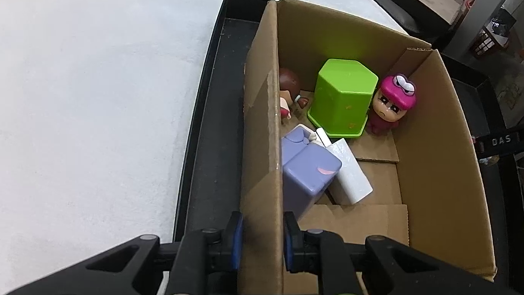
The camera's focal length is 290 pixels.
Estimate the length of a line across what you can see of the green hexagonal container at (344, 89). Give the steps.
Real span ≈ 4.6 cm
Edges: (315, 90), (368, 106)
Span in pixels = √((368 − 315)² + (106 − 90)²) = 55 px
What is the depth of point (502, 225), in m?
0.282
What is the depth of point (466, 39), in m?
0.447
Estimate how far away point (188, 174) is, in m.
0.200
